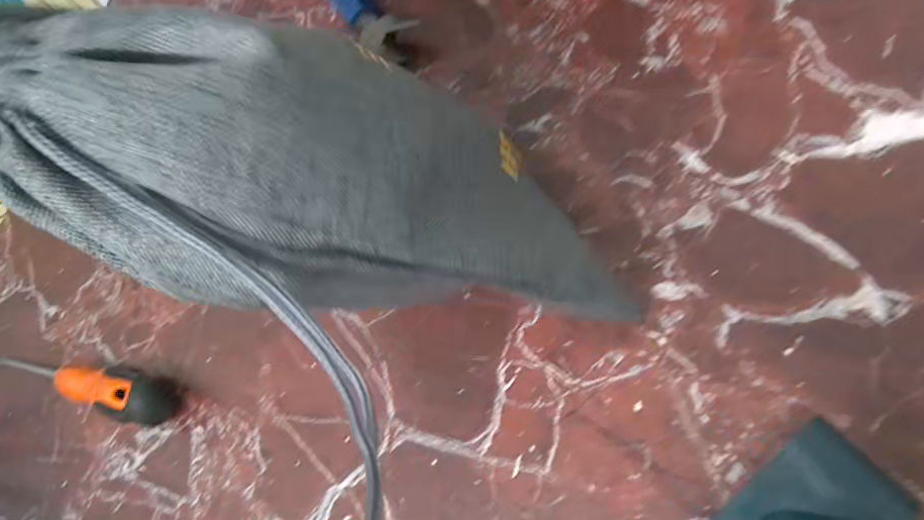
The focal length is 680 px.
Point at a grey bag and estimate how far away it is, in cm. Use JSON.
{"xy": [313, 157], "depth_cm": 19.3}
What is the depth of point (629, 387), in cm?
28.8
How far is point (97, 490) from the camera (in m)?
0.42
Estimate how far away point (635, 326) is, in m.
0.29
